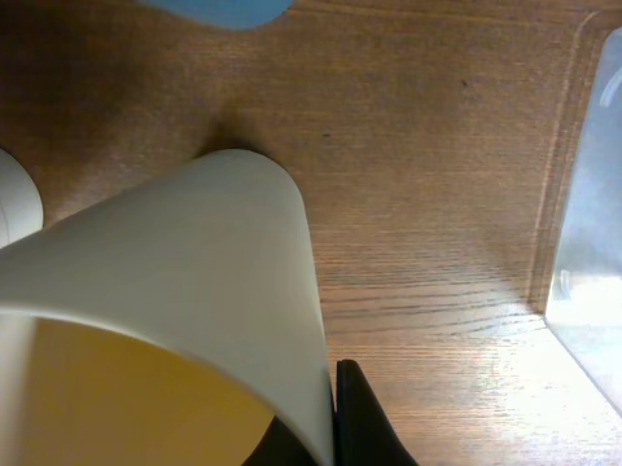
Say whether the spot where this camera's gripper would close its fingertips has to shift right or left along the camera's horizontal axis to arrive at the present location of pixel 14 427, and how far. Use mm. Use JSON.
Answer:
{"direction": "left", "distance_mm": 75}

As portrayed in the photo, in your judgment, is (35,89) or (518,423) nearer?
(35,89)

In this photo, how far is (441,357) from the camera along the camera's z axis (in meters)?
0.250

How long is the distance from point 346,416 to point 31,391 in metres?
0.085

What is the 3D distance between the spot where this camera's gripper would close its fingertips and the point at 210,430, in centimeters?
4.4

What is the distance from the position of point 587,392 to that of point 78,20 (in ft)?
1.155

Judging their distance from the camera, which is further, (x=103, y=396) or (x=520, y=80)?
(x=520, y=80)

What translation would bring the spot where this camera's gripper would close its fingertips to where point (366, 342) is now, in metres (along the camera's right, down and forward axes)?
(0.028, 0.031, 0.152)

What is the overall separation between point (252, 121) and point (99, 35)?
78 millimetres

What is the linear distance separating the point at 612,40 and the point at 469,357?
0.184 metres

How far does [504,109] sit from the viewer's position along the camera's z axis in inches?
8.05

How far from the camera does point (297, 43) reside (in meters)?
0.197

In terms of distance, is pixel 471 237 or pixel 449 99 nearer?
pixel 449 99

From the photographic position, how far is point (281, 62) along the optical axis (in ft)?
0.654

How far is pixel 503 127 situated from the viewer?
0.680ft

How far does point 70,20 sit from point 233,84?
7.7 cm

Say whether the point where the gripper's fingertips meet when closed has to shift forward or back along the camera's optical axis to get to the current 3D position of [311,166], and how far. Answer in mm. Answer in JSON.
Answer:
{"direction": "forward", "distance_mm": 120}

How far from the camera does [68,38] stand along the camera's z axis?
19.7cm

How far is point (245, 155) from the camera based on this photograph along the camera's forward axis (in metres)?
0.201

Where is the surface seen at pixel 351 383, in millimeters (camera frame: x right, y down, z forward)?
(8, 29, 79)

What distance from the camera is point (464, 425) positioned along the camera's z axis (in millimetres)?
267

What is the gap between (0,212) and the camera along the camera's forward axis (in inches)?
7.67

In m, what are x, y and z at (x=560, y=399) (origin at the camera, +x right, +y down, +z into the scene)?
(0.161, 0.108, 0.261)

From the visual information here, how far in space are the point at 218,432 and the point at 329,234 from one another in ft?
0.419

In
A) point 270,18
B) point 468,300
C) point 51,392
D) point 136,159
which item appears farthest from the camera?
point 468,300

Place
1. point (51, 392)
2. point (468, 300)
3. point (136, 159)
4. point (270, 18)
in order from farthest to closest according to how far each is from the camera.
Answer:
point (468, 300) > point (136, 159) > point (270, 18) > point (51, 392)

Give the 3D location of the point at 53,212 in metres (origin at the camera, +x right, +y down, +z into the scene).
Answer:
(-0.133, -0.010, 0.225)
